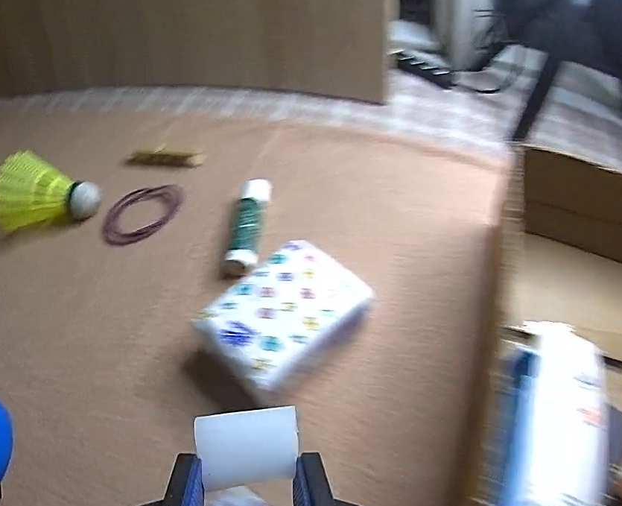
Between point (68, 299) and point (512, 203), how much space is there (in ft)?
0.873

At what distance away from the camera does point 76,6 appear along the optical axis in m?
0.402

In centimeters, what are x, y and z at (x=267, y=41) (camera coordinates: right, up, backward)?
(-3.3, 19.2, -38.2)

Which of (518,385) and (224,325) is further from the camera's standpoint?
(224,325)

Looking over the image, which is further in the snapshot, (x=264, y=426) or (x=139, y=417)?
(x=139, y=417)

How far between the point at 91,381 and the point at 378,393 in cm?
15.6

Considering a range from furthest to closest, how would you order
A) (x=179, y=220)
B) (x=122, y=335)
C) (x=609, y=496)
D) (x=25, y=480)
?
(x=179, y=220)
(x=122, y=335)
(x=25, y=480)
(x=609, y=496)

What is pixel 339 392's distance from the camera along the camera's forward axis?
0.218 metres

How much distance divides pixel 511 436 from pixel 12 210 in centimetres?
34.1

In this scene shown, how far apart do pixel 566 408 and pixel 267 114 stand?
0.319 metres

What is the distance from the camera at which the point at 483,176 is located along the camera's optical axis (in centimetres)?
31.6

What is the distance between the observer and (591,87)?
0.403m

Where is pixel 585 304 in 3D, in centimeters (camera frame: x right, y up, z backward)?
(16.5, -2.1, -23.8)

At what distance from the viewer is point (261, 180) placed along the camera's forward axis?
30.4 cm

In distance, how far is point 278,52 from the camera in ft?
1.266

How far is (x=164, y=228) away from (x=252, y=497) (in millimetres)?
190

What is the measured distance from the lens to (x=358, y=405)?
0.213 meters

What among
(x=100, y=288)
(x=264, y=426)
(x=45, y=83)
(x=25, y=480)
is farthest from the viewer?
(x=45, y=83)

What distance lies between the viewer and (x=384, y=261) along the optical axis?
0.270 m

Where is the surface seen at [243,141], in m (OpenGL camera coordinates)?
(-0.051, 0.090, -0.357)

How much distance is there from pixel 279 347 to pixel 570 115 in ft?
1.225

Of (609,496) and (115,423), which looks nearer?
(609,496)

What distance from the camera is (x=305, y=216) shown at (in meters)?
0.297
